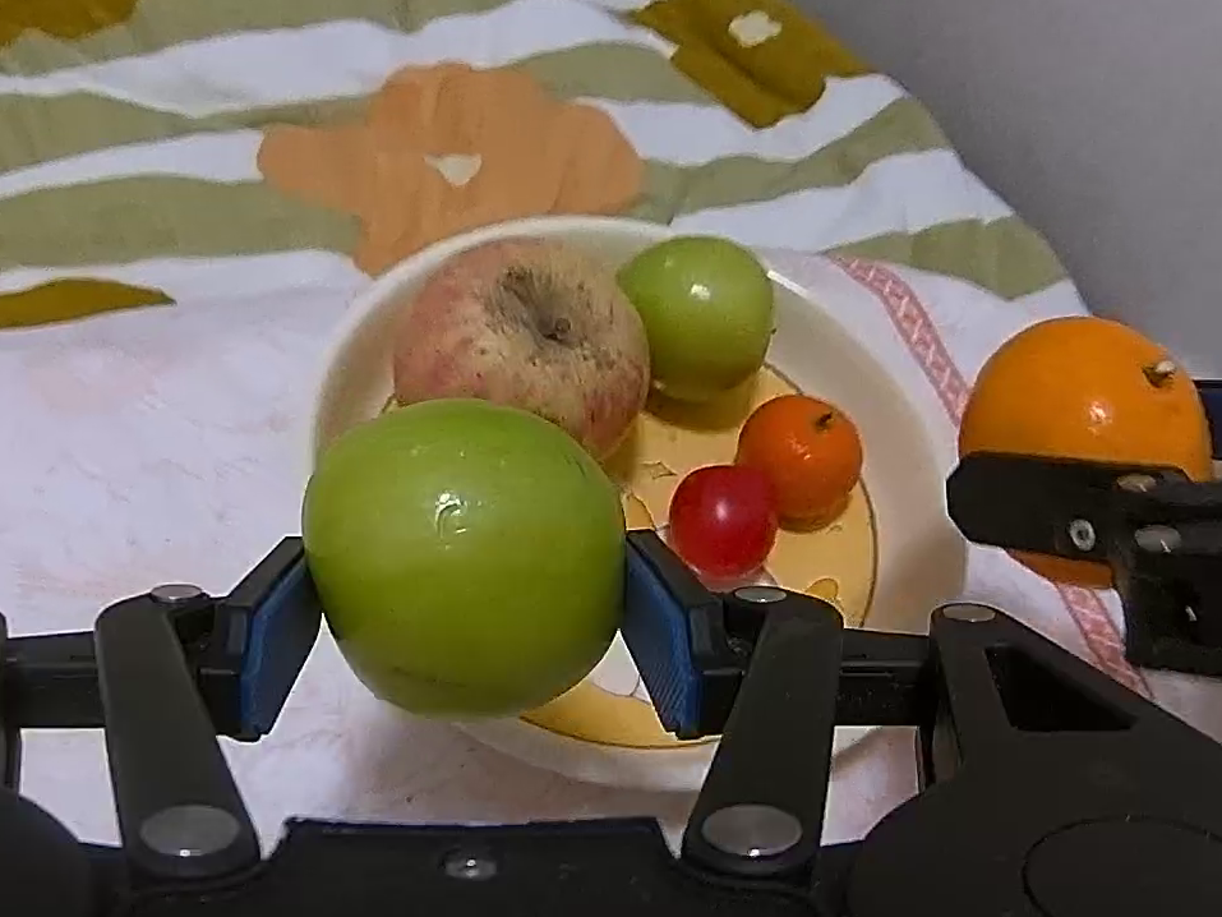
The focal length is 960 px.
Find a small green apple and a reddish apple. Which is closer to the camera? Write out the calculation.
Small green apple: pixel (697, 316), depth ≈ 28.7 cm
Reddish apple: pixel (520, 341), depth ≈ 24.4 cm
Comparison: 24.4 < 28.7
Closer to the camera: reddish apple
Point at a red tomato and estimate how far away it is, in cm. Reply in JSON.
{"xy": [723, 519], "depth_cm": 25.7}
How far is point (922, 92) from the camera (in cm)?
104.5
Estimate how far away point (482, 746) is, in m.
0.233
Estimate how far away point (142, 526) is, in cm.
26.7
